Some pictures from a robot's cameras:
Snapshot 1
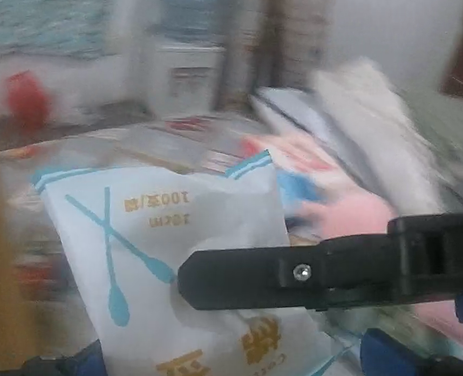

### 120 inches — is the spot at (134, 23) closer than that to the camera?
yes

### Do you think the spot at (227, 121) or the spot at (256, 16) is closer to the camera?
the spot at (227, 121)

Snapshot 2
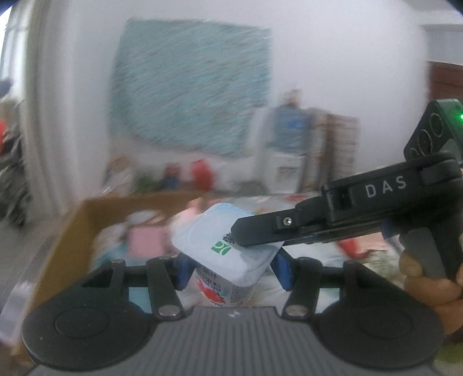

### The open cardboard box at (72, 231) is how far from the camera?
about 12.5 inches

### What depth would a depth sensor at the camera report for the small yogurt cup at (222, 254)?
about 4.7 inches

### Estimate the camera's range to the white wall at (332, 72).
about 63.9 inches

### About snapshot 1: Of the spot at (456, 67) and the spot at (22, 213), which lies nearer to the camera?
the spot at (22, 213)

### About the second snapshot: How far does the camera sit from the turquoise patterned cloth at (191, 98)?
about 64.7 inches

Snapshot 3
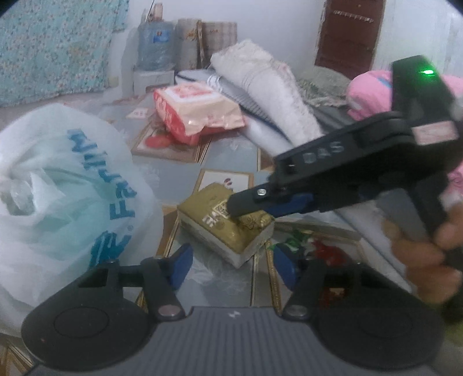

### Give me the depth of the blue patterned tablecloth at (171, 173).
about 10.5 inches

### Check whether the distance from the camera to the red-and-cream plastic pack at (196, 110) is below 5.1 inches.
no

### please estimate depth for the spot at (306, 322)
about 2.2 inches

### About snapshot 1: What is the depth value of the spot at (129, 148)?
about 25.0 inches

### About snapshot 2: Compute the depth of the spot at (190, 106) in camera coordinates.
about 65.7 inches

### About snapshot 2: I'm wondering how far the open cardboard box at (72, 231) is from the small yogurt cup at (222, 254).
about 14.0 inches

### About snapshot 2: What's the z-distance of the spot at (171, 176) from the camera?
about 74.3 inches

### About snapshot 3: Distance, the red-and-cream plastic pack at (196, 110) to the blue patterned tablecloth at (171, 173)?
about 4.5 inches

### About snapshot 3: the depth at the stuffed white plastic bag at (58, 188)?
about 4.0 inches

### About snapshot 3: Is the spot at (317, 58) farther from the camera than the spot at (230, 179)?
yes

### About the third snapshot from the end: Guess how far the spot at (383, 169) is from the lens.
about 22.6 inches

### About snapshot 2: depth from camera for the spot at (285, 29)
about 56.8 inches

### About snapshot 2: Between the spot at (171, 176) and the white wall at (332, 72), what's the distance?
about 70.5 inches

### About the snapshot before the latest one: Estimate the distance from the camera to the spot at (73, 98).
about 41.3 inches

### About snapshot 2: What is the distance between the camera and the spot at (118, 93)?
about 60.1 inches

